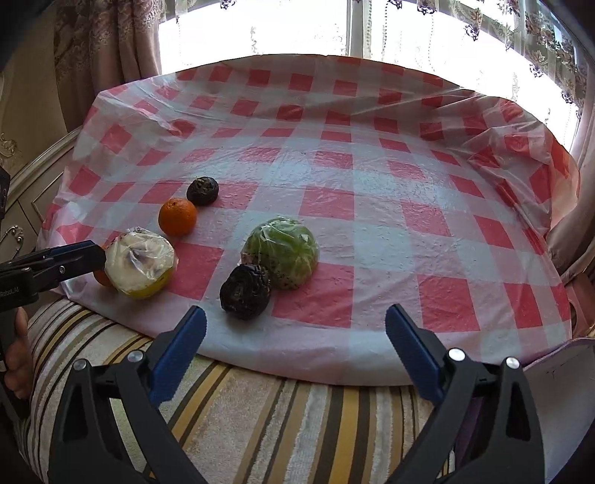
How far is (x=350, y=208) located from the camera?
0.237 metres

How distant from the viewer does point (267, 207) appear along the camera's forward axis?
0.785ft

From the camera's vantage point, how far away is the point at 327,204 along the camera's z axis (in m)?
0.242

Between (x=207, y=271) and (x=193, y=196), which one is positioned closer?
(x=207, y=271)

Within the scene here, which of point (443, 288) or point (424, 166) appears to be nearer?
point (443, 288)

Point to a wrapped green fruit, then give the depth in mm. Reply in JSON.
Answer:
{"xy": [283, 253], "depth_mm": 161}

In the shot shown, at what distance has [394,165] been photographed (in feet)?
1.037

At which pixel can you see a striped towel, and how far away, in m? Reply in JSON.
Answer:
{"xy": [260, 410], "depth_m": 0.103}

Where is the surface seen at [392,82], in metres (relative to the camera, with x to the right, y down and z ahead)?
(0.243, -0.409, 0.434)

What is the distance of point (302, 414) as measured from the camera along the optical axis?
0.343 feet

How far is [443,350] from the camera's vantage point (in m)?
0.067

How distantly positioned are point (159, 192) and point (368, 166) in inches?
11.78

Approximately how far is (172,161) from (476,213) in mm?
488

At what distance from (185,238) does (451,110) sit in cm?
57.8

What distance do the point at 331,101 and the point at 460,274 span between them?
0.474 metres

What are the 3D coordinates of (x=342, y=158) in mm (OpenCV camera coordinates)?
(69, -132, 325)

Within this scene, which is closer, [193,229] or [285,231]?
[285,231]

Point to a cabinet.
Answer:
(22, 201)

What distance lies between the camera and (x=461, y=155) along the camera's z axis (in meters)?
0.368

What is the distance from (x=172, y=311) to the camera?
154 millimetres
